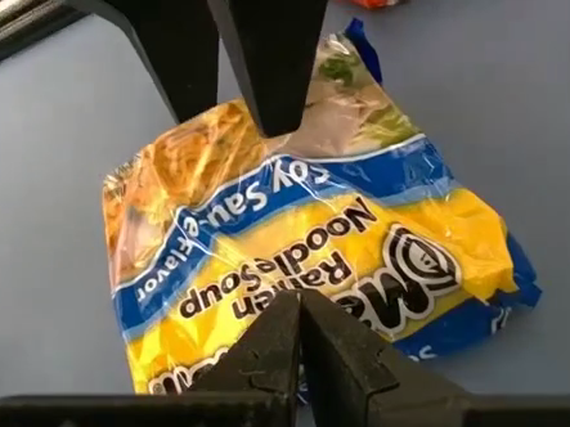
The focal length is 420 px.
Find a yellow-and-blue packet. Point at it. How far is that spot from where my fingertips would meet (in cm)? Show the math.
Where the fingertips would meet: pixel (300, 308), depth ≈ 11.0 cm
Yellow-and-blue packet: pixel (331, 210), depth ≈ 10.7 cm
Ahead = object depth − fingertip depth = 10.7 − 11.0 = -0.3 cm
Right of the fingertips ≈ 0.8 cm
Down from the fingertips ≈ -2.5 cm
Distance = √(ahead² + right² + down²) = √((-0.3)² + 0.8² + (-2.5)²) = 2.6 cm
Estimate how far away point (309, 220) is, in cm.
10.8
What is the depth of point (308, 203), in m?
0.110
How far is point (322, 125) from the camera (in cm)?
12.0
